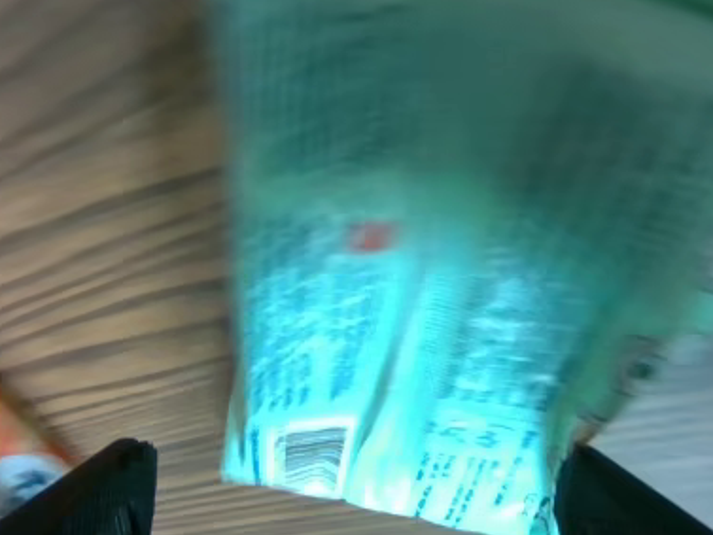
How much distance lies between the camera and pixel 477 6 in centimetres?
8.5

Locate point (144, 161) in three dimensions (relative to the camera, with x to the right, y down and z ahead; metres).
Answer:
(-0.037, -0.018, 0.106)

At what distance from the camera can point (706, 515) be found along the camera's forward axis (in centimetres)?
14.0

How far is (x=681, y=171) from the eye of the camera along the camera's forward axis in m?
0.093

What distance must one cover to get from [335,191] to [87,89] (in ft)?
0.144

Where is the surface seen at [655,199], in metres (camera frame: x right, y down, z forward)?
(0.047, -0.011, 0.096)

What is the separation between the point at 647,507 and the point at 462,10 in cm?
6.8

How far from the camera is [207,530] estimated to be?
0.174 meters

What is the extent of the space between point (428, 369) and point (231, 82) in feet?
0.203

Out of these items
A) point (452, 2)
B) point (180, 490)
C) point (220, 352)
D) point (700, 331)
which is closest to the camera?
point (452, 2)

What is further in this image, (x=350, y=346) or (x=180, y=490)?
(x=180, y=490)

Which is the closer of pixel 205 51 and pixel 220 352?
pixel 205 51

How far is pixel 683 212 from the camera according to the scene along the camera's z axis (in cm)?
9.7

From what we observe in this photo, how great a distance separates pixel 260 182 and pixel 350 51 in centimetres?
2.7

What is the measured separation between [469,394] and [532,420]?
0.014 metres

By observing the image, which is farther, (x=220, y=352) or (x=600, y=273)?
(x=220, y=352)

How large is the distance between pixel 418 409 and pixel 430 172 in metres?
0.049

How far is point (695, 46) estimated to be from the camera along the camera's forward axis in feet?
0.273

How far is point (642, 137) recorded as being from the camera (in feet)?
0.299

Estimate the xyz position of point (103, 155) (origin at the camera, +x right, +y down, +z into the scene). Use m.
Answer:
(-0.044, -0.020, 0.107)

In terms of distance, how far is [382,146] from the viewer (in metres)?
0.097

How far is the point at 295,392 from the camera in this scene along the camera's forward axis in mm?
125

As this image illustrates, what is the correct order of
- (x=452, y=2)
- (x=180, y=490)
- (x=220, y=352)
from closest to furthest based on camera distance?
(x=452, y=2) → (x=220, y=352) → (x=180, y=490)
